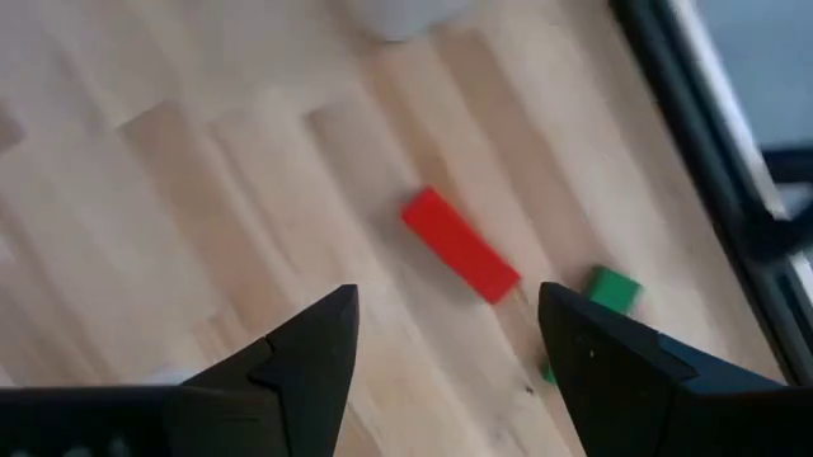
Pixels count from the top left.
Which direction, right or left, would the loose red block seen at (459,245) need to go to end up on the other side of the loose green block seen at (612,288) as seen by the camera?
right
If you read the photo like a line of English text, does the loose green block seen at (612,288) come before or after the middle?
after
